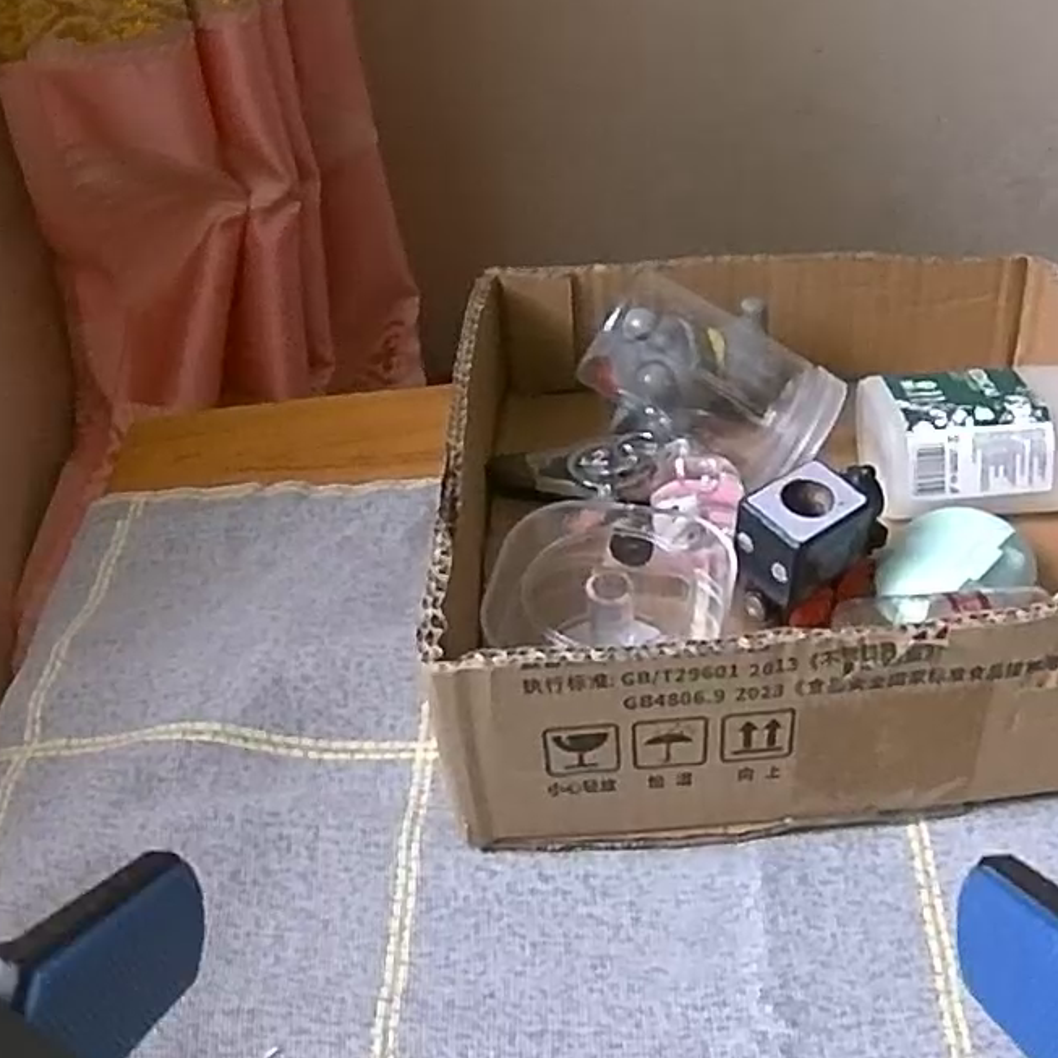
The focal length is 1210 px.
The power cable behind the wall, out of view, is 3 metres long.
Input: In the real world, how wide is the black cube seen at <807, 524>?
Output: 0.037 meters.
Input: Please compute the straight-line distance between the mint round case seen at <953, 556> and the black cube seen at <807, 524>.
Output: 0.061 meters.
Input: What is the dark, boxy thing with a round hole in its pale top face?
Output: A black cube-shaped object with white dots
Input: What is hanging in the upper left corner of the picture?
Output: A pink curtain
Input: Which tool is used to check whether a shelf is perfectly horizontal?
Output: A spirit level
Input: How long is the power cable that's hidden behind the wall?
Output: The power cable is 3 metres long.
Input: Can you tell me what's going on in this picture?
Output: A gripper with blue-padded jaws faces an open carton of assorted plastic items and other odds and ends on a cloth-covered table.
